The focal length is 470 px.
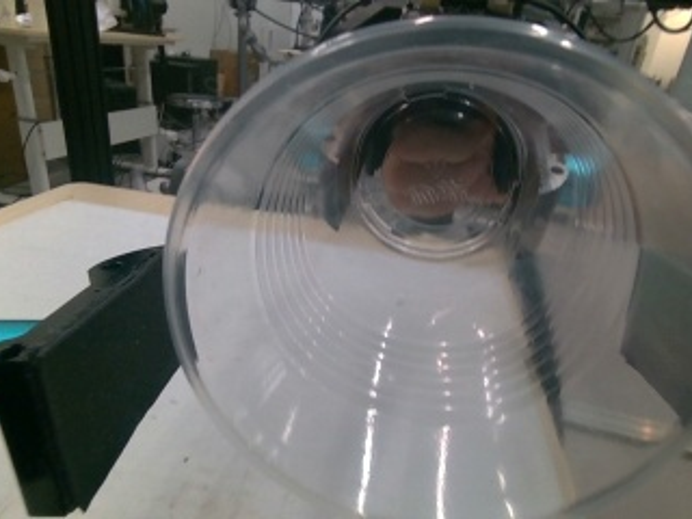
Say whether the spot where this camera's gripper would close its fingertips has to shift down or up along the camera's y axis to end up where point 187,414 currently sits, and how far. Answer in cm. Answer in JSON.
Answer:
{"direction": "down", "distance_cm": 8.4}

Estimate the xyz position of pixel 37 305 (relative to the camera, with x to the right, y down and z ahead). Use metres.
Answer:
(-0.229, 0.035, 0.352)

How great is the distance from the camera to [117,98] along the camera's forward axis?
2.326 meters

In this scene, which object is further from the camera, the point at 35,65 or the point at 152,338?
the point at 35,65

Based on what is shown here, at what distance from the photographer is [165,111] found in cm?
298.7

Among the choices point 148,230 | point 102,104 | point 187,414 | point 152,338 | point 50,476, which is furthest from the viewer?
point 102,104

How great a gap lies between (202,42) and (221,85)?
1.414 feet

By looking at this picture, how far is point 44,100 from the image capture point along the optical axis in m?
1.896

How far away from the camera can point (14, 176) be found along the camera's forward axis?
90.75 inches

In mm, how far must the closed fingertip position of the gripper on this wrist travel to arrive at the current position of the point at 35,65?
2217

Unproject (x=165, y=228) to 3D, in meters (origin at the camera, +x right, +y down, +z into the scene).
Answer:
(-0.195, -0.034, 0.510)

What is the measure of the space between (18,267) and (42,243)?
0.163 feet

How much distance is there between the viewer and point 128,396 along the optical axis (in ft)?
0.250

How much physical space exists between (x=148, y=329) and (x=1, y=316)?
33.7 cm

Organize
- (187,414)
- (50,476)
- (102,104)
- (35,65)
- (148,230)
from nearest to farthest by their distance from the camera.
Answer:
1. (50,476)
2. (187,414)
3. (148,230)
4. (102,104)
5. (35,65)

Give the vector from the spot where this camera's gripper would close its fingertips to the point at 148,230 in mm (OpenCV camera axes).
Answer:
(-222, -37, 385)

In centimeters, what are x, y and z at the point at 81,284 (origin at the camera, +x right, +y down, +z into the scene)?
(-21.7, 2.0, 38.7)

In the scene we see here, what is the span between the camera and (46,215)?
0.509 m

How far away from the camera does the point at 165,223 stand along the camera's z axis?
0.517 metres

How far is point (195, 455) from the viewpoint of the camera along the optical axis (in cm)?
24.8

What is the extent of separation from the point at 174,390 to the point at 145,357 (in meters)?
0.229

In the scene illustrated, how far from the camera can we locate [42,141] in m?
1.766

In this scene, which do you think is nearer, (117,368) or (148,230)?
(117,368)

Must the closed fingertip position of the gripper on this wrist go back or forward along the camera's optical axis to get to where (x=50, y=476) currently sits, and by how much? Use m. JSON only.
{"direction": "back", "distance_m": 0.051}

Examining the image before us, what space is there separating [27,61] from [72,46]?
2.839 feet

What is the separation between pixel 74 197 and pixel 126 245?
172 millimetres

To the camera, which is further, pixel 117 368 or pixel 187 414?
pixel 187 414
